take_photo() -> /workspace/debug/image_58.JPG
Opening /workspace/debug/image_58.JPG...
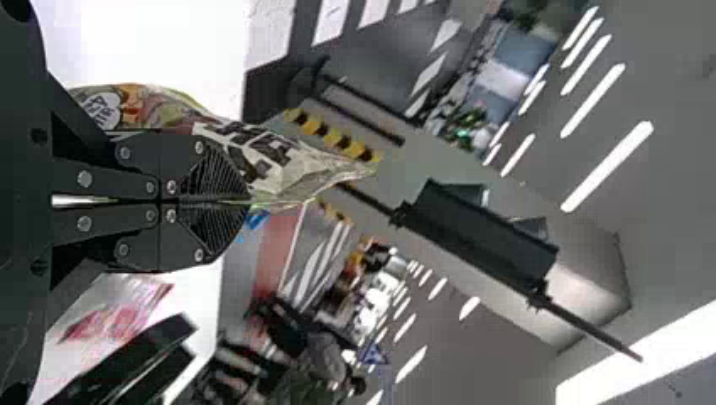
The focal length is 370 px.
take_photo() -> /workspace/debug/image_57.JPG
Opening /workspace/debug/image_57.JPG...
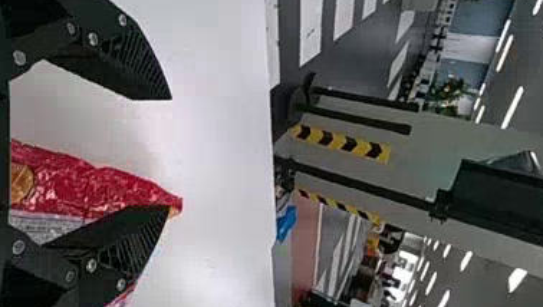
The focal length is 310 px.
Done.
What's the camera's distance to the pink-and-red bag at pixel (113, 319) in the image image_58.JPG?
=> roughly 2.7 ft
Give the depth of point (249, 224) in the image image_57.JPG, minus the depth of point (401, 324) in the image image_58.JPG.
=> -33.7 ft
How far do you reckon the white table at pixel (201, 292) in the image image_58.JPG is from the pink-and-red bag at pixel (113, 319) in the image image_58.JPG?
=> roughly 1.4 ft
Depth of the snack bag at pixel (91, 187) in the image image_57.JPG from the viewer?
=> roughly 0.9 ft
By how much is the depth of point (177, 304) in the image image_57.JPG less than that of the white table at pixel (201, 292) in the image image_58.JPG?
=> 2.6 ft
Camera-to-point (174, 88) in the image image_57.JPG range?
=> roughly 1.1 ft
